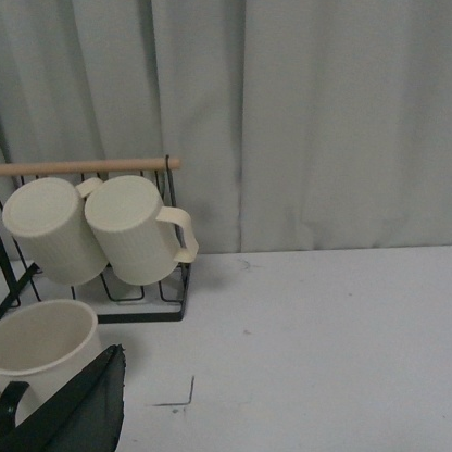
Operator: Give me the width of the cup at <128, 217>, please. (in inches)
Robot: 3.3
Operator: Camera-to-cup at <128, 217> range? (in inches)
Robot: 16.4
